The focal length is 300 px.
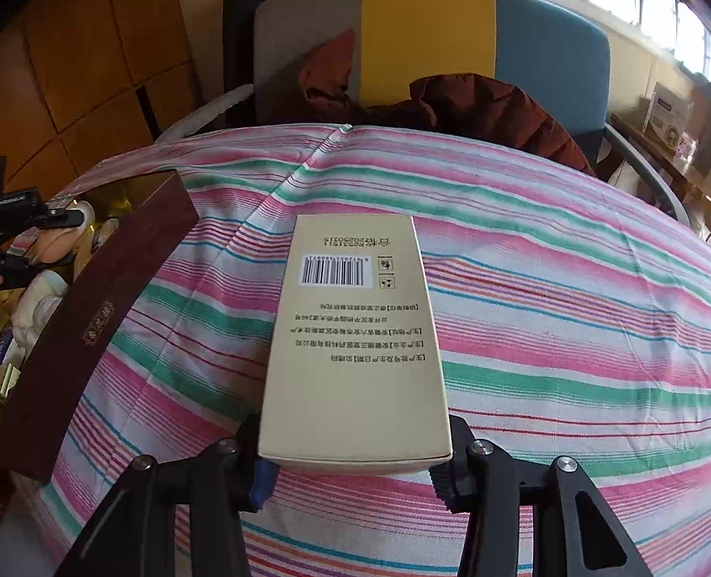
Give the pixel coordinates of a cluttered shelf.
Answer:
(670, 118)

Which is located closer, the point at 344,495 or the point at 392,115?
the point at 344,495

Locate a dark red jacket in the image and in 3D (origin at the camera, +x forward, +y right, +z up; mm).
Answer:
(491, 104), at (400, 231, 320)

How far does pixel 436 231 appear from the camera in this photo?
207 millimetres

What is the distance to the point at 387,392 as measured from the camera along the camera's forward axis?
0.235ft

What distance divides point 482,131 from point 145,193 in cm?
50.4

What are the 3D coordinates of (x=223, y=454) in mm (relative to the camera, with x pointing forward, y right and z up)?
(68, -37, -46)

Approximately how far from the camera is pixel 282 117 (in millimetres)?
615

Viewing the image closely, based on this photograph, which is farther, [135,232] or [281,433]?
[135,232]

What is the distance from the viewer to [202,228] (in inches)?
8.81

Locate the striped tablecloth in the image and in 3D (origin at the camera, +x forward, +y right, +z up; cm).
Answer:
(573, 321), at (15.6, 14.3, -1.9)

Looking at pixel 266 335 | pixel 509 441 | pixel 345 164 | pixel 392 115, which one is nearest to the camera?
pixel 509 441

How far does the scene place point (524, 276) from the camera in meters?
0.181

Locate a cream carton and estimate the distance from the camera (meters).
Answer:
[355,341], 0.081 meters

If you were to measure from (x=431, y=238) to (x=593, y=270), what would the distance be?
14.3 centimetres

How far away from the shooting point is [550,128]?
0.374 metres

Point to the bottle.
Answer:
(58, 246)

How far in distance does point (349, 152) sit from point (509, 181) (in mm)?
170

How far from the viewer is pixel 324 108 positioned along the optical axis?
546 mm

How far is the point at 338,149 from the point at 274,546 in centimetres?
34.5

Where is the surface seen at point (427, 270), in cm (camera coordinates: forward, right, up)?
(18.3, 4.5, 1.2)

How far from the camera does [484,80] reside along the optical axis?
1.252 feet
